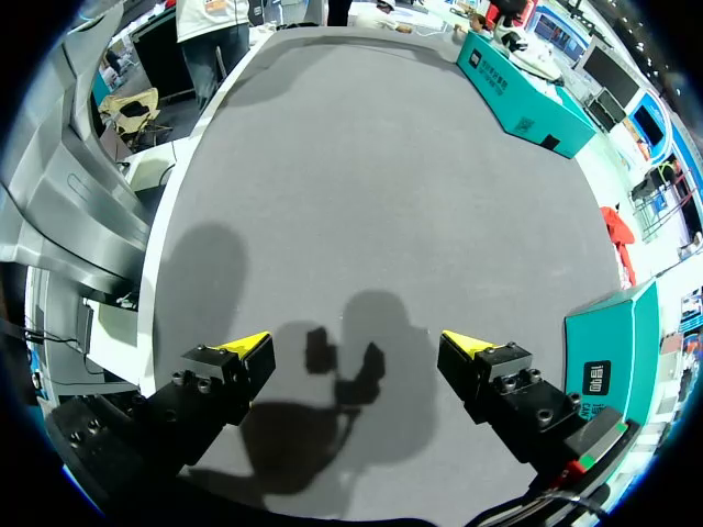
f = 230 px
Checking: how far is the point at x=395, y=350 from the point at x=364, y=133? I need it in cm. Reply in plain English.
My estimate is 31.6 cm.
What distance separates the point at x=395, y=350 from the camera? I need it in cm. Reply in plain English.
That's 23.4 cm.
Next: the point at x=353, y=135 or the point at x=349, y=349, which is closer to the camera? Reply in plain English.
The point at x=349, y=349 is the nearer one.
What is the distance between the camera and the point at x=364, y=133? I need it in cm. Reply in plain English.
That's 33.7 cm.
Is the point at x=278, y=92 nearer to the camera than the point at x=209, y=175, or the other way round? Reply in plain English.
That's the point at x=209, y=175.
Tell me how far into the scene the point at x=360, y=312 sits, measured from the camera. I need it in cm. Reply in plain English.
About 24.6 cm from the camera.
